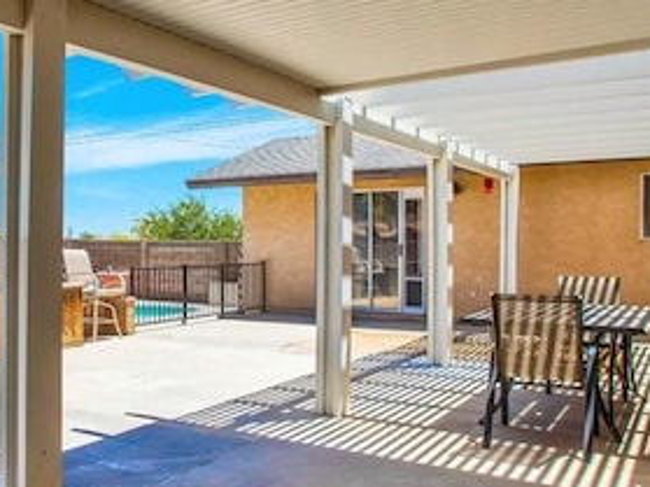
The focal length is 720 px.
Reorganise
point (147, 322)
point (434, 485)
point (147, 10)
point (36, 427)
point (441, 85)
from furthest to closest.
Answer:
point (147, 322), point (441, 85), point (434, 485), point (147, 10), point (36, 427)

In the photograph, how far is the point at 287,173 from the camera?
12.6 meters

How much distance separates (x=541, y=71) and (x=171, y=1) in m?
3.41

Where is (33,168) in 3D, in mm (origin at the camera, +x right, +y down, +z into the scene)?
(-1298, -337, 3015)

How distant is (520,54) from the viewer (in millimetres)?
5053

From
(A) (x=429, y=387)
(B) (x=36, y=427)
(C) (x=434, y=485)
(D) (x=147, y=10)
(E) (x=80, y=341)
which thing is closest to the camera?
(B) (x=36, y=427)

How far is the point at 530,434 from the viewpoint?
581cm

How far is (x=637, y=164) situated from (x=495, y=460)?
8553 mm

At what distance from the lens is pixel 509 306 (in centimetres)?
562

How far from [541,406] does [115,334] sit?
5.79m

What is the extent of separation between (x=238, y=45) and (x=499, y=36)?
153 cm

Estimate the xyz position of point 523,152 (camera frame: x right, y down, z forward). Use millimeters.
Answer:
(2591, -1247, 10836)

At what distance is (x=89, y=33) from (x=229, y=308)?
35.4 ft

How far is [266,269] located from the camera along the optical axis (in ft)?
45.5

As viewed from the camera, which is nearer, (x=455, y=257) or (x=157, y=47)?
(x=157, y=47)

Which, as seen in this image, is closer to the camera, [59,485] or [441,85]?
[59,485]

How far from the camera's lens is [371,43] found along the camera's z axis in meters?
4.60

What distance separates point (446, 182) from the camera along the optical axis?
890 cm

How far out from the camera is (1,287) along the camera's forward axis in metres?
3.06

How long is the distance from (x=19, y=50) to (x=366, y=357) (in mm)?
6702

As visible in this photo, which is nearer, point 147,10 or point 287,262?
point 147,10

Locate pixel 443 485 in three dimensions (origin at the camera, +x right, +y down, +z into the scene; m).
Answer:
(0.64, 1.41, 4.41)

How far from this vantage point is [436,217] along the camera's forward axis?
8891 millimetres
